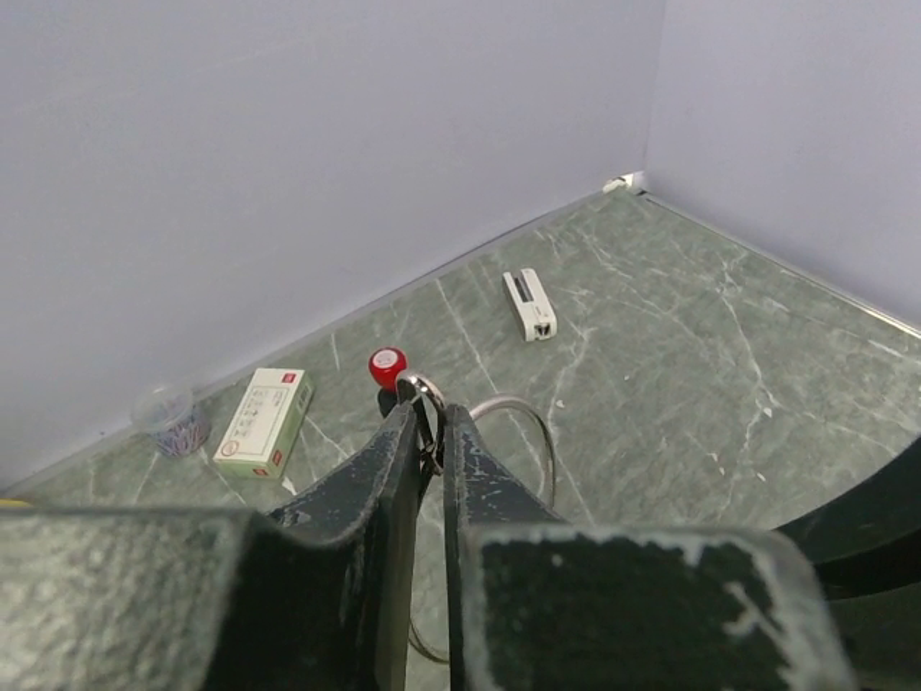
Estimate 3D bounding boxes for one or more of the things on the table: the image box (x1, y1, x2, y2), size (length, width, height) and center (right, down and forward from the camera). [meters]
1. white green box: [213, 369, 314, 479]; [0.112, 0.061, 0.039]; [-0.188, 0.081, 0.558] m
2. clear plastic cup: [131, 386, 210, 456]; [0.055, 0.052, 0.052]; [-0.287, 0.080, 0.566] m
3. white plastic device: [502, 268, 557, 341]; [0.092, 0.041, 0.028]; [0.078, -0.043, 0.649] m

